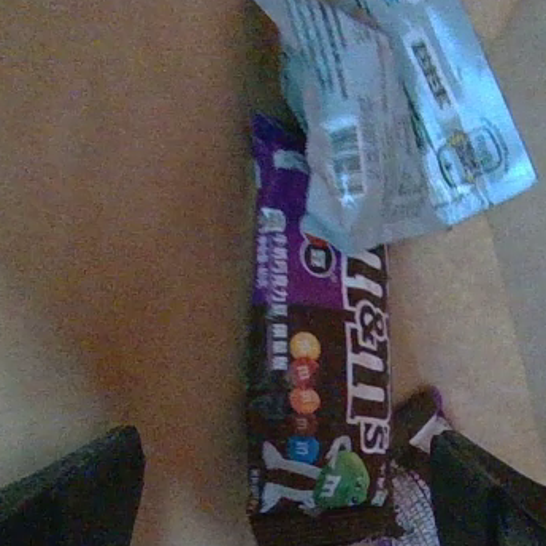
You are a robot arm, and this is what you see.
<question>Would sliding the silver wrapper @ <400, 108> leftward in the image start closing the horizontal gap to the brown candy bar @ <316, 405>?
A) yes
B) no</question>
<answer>A</answer>
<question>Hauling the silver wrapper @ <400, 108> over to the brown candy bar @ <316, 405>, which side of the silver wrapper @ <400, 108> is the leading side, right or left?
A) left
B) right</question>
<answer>A</answer>
